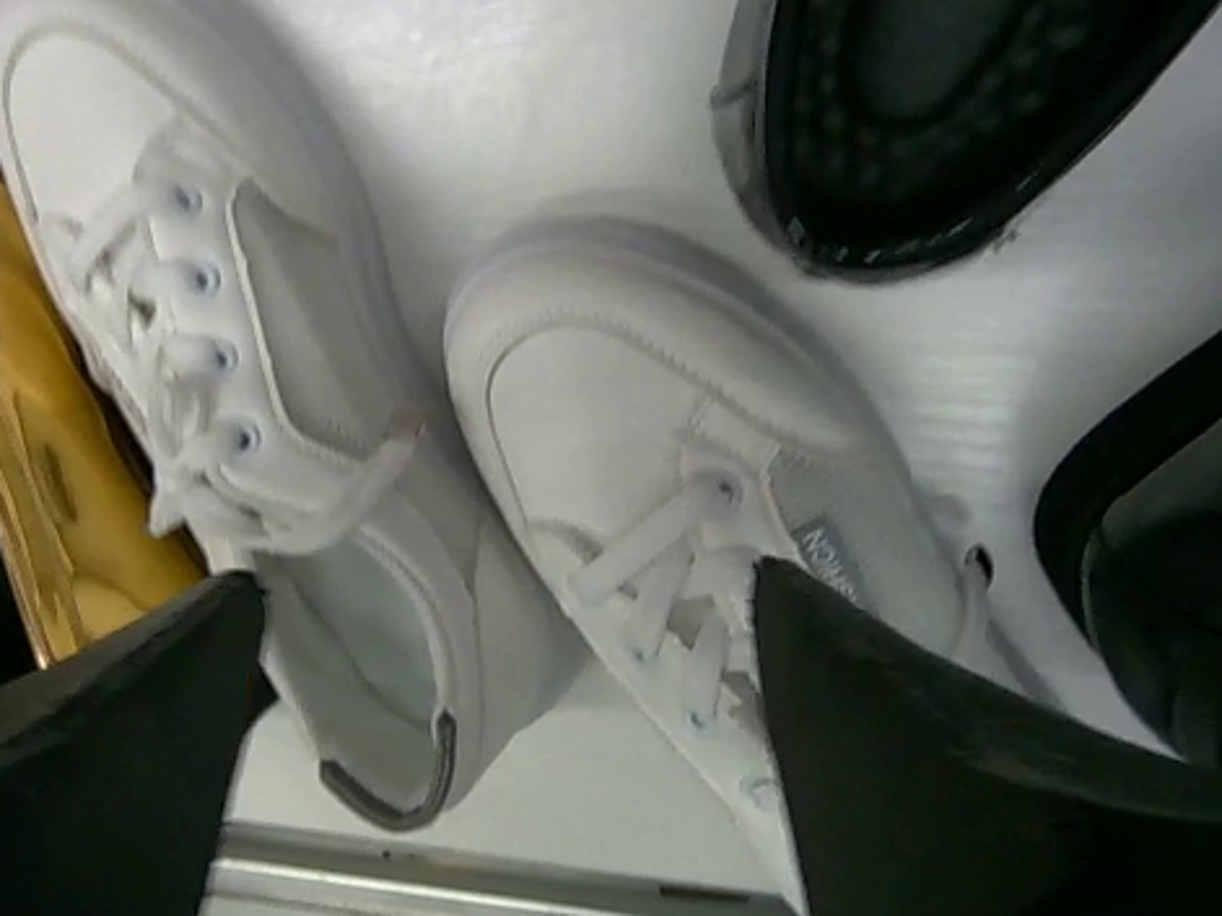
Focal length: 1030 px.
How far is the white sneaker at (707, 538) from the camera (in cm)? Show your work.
Actual span ≈ 8.8 cm
Edges: (585, 634), (869, 412)
Apparent span = √((869 − 585)² + (634 − 412)²) = 360 px
Depth = focal length × actual span / apparent span = 1030 × 8.8 / 360 = 25.2 cm
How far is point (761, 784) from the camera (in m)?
0.23
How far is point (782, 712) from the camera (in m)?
0.13
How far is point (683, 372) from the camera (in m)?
0.24
